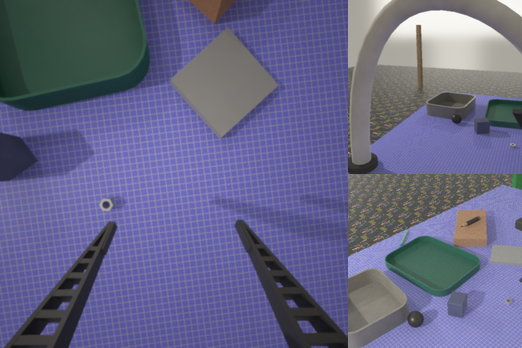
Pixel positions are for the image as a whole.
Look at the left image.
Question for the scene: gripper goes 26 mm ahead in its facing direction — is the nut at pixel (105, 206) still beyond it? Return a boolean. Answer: true
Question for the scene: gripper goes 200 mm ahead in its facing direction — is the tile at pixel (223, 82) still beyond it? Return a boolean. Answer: false
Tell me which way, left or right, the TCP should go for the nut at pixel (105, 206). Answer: left
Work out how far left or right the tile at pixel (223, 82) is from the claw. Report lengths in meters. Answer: right: 0.064 m
